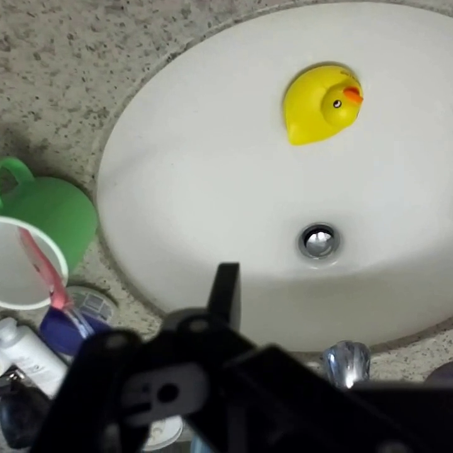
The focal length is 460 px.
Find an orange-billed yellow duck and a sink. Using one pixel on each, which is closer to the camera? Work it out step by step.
Orange-billed yellow duck: pixel (318, 107), depth ≈ 37.3 cm
Sink: pixel (210, 189), depth ≈ 41.9 cm
Depths: 37.3 < 41.9
Closer: orange-billed yellow duck
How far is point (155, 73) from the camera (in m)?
0.345
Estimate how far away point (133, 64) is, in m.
0.340
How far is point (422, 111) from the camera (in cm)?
38.6
